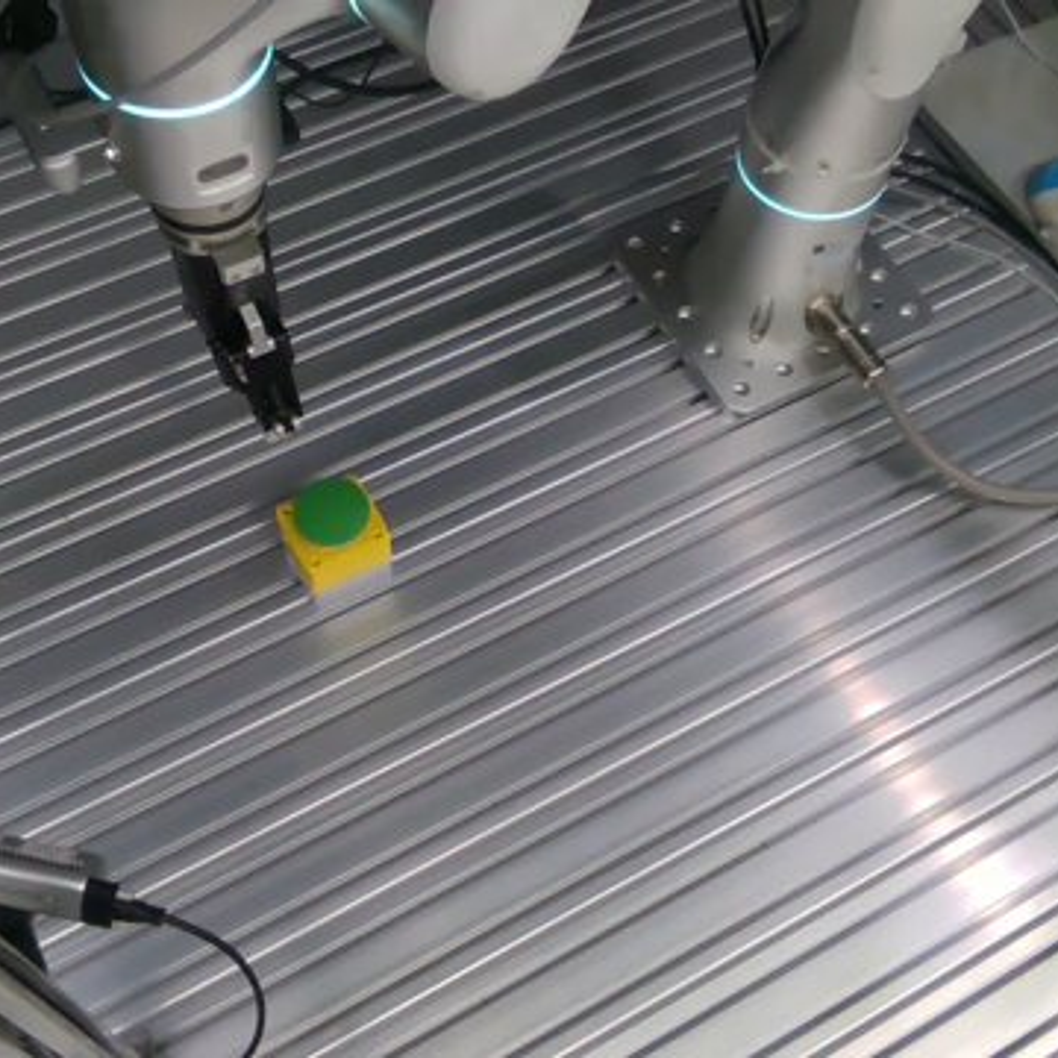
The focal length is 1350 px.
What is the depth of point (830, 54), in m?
0.953
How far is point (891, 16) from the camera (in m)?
0.888
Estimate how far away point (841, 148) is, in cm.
101.6
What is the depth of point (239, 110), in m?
0.700
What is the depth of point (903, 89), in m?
0.974
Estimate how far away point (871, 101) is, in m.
0.974
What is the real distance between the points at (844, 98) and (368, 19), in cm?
45.1
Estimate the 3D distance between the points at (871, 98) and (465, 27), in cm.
46.6
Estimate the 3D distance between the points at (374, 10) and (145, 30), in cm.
10.9
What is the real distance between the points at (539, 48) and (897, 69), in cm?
40.8
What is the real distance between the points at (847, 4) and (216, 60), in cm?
46.3
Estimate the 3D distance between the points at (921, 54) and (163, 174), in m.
0.546
